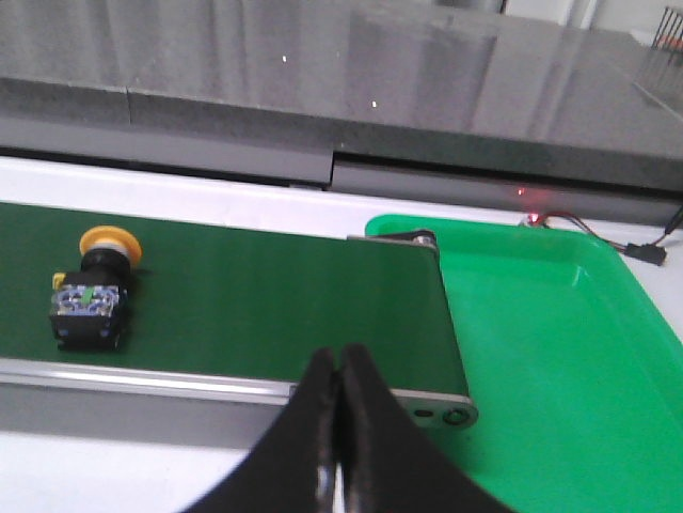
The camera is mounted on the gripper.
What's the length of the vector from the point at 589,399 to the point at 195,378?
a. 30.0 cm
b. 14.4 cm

a

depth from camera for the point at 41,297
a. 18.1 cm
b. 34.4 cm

b

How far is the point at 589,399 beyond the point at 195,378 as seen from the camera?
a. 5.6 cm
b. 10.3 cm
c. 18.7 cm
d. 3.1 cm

b

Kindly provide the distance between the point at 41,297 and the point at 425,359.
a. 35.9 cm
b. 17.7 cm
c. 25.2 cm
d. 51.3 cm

c

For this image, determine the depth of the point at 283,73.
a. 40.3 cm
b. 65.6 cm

b

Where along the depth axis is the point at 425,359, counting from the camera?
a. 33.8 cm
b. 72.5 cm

a

